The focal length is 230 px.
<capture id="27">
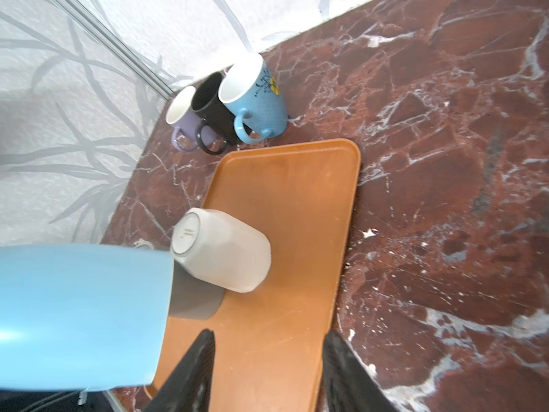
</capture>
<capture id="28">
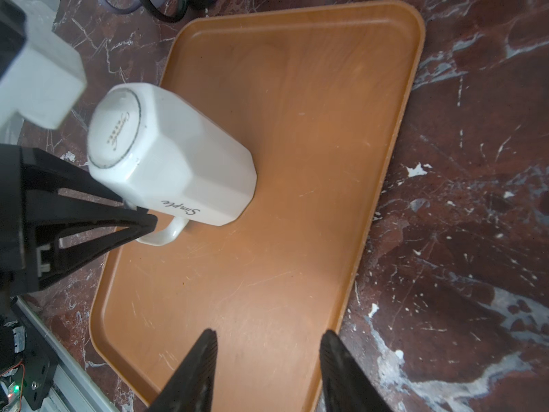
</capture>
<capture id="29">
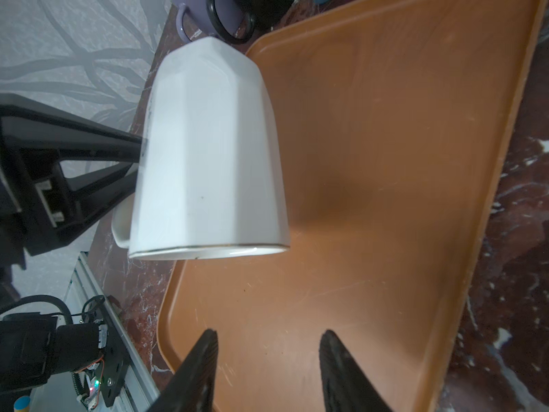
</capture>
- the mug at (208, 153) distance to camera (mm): 103
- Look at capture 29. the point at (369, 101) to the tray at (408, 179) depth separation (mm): 31
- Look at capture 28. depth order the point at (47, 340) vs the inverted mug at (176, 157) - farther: point at (47, 340)
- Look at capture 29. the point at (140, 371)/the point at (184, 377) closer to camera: point at (184, 377)
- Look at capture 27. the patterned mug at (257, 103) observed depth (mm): 337
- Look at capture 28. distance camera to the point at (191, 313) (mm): 227
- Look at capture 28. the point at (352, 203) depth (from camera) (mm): 184
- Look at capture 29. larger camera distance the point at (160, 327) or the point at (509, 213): point at (160, 327)
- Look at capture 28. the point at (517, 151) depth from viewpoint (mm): 154
